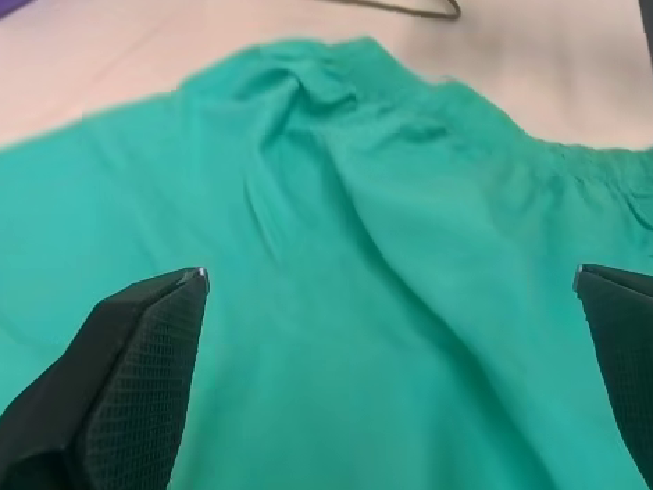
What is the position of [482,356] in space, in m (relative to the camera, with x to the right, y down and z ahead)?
(0.055, 0.039, 0.191)

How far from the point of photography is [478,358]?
0.192 meters

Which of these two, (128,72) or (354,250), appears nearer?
(354,250)

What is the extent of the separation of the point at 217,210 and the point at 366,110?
0.350 ft

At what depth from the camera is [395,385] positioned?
0.203 m

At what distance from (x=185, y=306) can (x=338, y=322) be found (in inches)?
5.28

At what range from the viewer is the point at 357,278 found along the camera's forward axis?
240 millimetres

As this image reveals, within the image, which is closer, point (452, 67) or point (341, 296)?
point (341, 296)

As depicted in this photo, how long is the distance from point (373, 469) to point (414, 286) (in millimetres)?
69

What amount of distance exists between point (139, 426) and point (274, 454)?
12.4 centimetres

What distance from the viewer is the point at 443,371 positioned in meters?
0.205

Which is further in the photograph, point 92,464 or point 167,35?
point 167,35

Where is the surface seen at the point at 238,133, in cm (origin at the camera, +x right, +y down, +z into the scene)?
(-4.9, -6.3, 31.2)

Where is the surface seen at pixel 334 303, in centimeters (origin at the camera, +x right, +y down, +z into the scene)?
(0.3, 2.4, 23.1)

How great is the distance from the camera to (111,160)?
1.005ft

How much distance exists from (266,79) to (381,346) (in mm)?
187

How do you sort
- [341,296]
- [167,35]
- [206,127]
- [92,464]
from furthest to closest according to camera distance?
[167,35], [206,127], [341,296], [92,464]

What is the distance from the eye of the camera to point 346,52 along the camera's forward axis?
342 mm

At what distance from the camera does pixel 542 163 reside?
29.1 cm

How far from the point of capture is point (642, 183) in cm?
28.0

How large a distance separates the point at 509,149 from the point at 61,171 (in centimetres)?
24.3

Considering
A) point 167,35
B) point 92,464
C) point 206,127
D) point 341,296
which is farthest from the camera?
point 167,35

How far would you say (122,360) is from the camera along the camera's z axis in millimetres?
70
